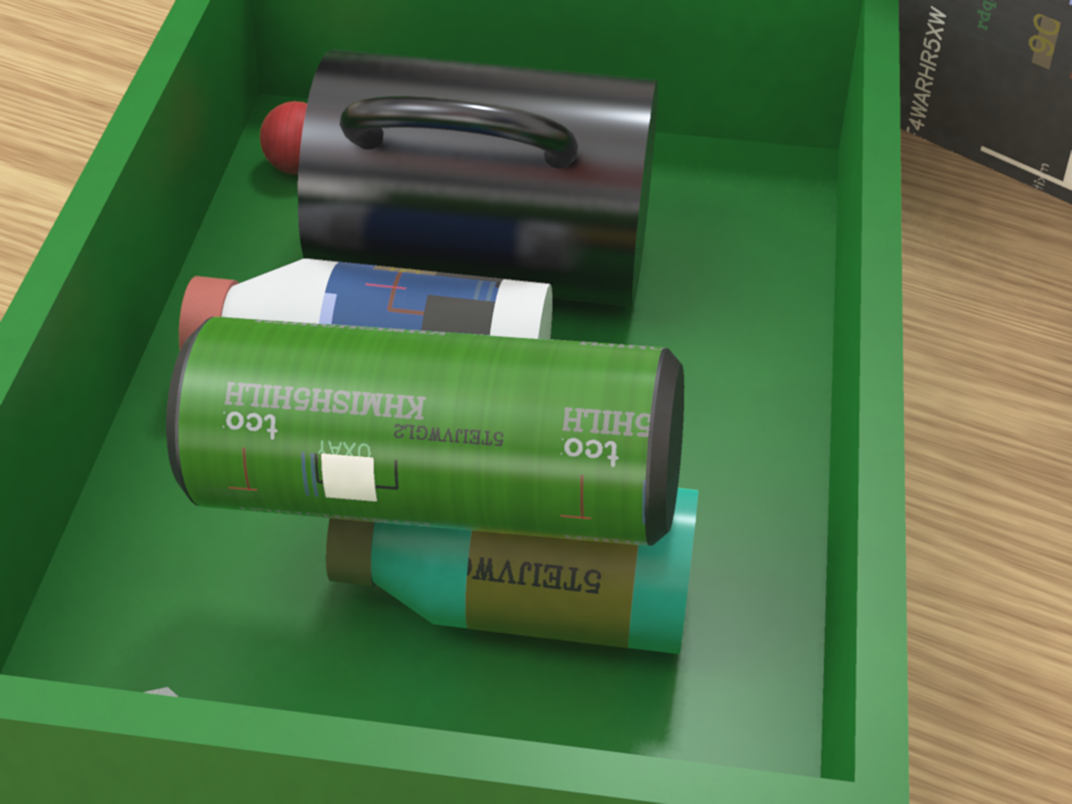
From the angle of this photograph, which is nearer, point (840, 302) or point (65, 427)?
point (65, 427)

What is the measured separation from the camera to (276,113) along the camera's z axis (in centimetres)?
68.9

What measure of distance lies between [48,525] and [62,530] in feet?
0.041

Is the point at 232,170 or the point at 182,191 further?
the point at 232,170

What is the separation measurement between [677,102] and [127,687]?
0.330 m

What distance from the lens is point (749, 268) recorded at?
66.8 cm

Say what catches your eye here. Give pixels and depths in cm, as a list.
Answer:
- mug (477, 185): 60.0 cm

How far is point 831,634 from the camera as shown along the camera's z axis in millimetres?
520

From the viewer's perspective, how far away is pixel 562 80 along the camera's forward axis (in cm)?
61.5

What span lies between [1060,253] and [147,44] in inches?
15.18

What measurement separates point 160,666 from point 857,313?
9.13 inches

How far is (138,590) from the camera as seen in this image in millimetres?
549

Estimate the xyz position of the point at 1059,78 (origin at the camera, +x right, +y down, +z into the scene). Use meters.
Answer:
(0.195, -0.121, 0.678)

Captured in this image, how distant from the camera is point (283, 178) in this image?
2.305ft

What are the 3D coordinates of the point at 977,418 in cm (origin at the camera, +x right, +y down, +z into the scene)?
(14.9, 0.6, 61.7)

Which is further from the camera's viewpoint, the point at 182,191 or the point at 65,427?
the point at 182,191

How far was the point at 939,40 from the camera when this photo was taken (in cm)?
70.5

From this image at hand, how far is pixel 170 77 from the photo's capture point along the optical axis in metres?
0.623
